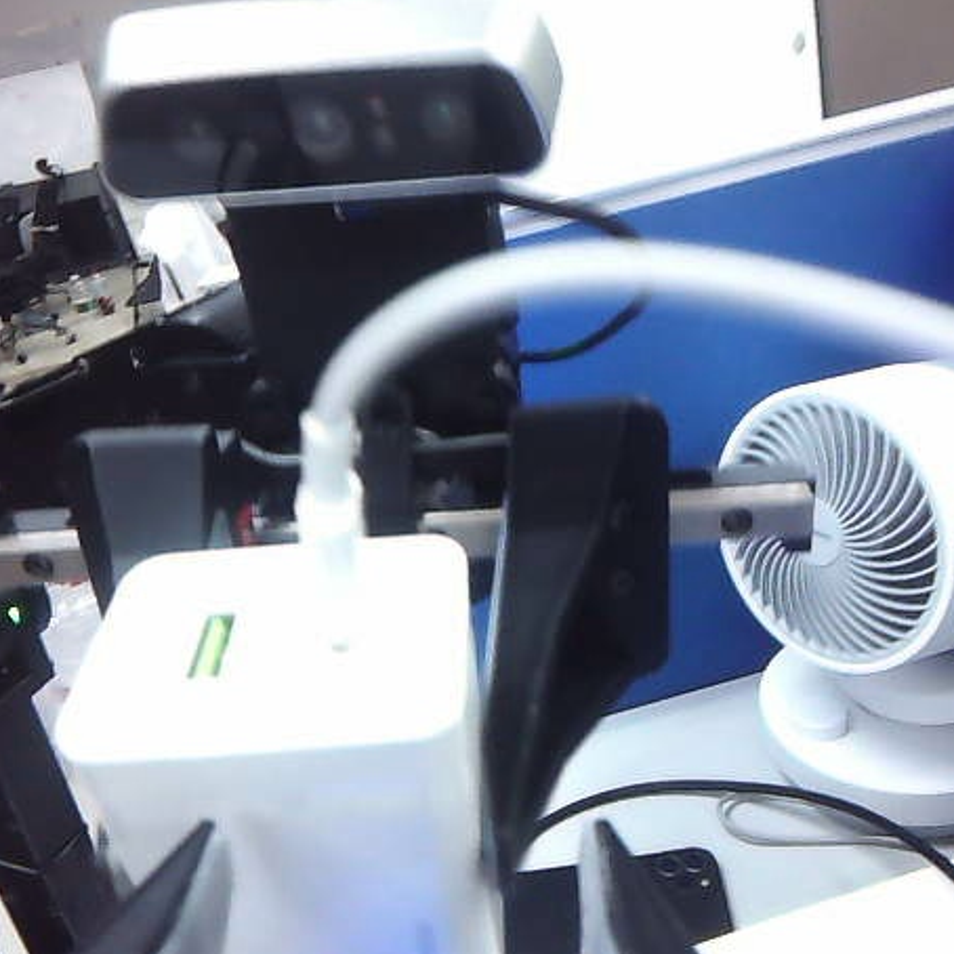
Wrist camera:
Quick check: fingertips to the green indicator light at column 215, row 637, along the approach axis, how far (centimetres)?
approximately 2.2 cm

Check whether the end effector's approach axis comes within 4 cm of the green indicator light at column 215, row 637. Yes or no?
yes

